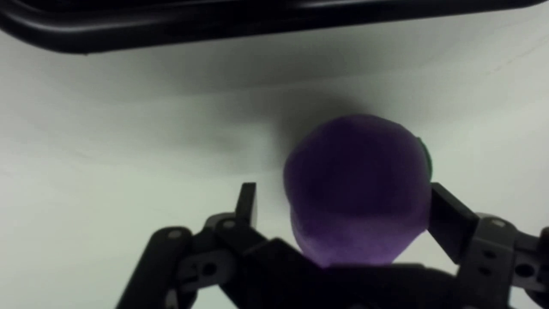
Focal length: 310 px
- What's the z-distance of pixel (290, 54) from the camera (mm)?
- Maybe 153 mm.
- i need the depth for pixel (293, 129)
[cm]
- 17.5 cm.
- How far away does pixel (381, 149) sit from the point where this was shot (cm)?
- Maybe 12.6 cm.
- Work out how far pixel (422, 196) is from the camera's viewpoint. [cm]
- Maybe 12.5 cm.
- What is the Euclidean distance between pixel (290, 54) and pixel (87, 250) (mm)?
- I'd say 174 mm.
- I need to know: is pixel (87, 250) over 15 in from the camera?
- No.
